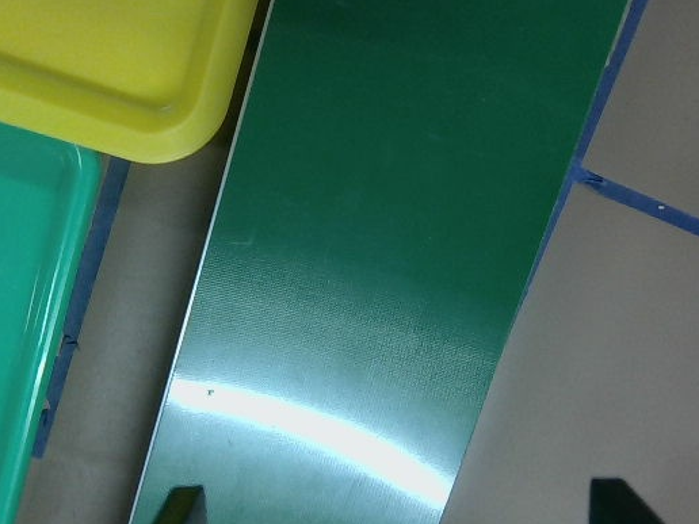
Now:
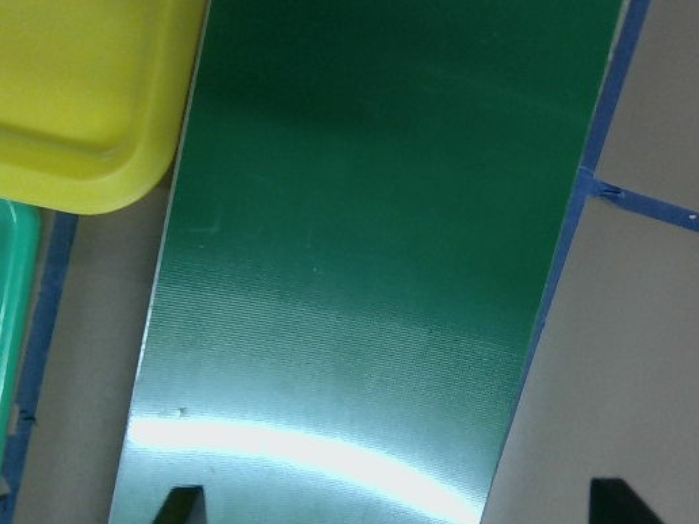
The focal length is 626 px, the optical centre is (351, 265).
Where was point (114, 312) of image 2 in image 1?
[155, 253]
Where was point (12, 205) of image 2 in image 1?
[78, 149]
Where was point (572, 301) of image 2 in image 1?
[553, 273]
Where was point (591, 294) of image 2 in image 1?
[569, 268]
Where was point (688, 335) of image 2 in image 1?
[648, 309]
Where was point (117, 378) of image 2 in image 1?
[153, 312]
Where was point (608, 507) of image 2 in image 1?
on the gripper
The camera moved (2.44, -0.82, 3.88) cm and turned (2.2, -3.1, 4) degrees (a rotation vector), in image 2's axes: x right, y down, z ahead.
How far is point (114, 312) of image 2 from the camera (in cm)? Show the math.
Same point in image 1: (155, 253)
Lens distortion: small
With the camera's turn undone = (155, 253) rotated by (-2.2, 3.1, -4) degrees = (192, 289)
Shift in x = 192 - 114 = 78 px
Pixels from centre = 192 - 351 = -159 px
Depth = (focal length · move right - pixels from centre · move ahead) / shift = (626 · 2.44 - (-159) · 3.88) / 78 = (1527.44 - (-616.92)) / 78 = 2144.36 / 78 = 27.5 cm
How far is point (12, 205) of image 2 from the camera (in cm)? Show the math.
Same point in image 1: (78, 149)
Lens distortion: small
With the camera's turn undone = (78, 149) rotated by (-2.2, 3.1, -4) degrees = (112, 194)
Shift in x = 112 - 12 = 100 px
Pixels from centre = 112 - 351 = -239 px
Depth = (focal length · move right - pixels from centre · move ahead) / shift = (626 · 2.44 - (-239) · 3.88) / 100 = (1527.44 - (-927.32)) / 100 = 2454.76 / 100 = 24.5 cm
